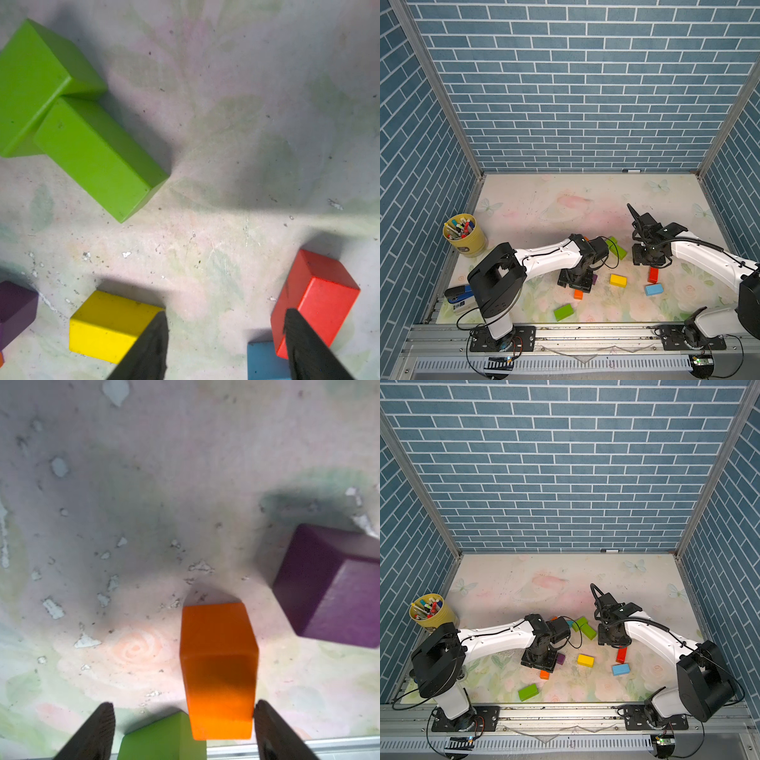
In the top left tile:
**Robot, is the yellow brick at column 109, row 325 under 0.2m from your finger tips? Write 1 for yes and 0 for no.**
1

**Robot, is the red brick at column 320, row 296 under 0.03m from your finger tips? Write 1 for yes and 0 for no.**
0

